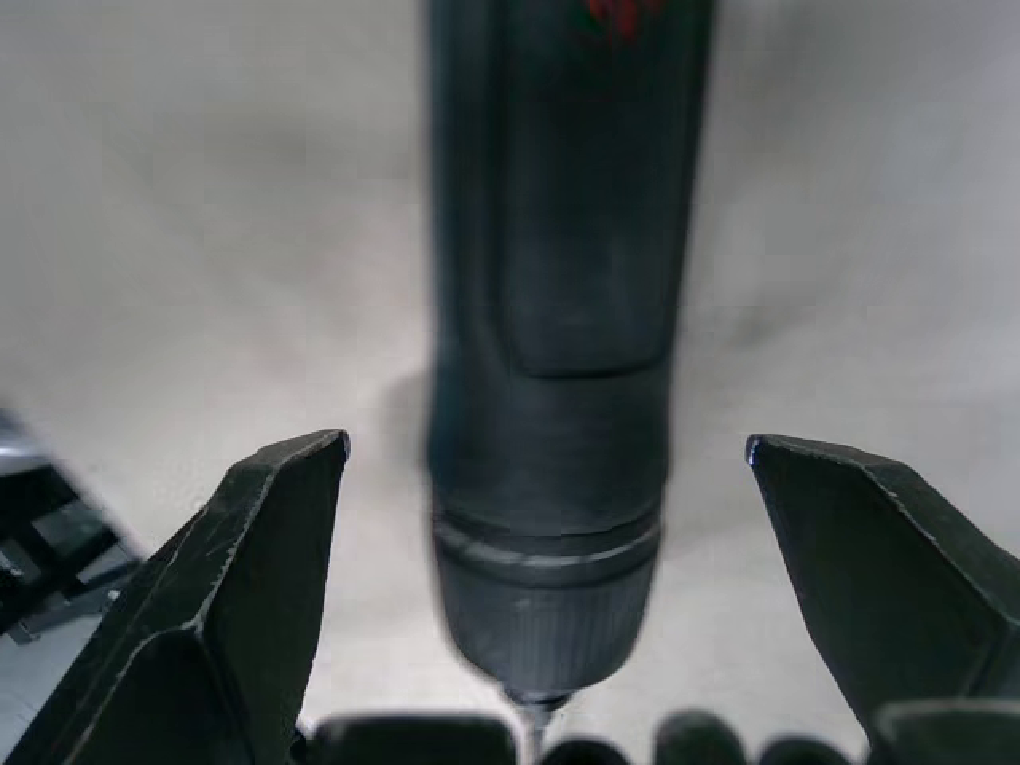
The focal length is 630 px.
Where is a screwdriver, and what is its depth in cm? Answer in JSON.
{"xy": [568, 99], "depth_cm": 7.0}
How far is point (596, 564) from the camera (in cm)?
9.4
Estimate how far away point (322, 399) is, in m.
0.114
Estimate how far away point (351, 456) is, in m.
0.116
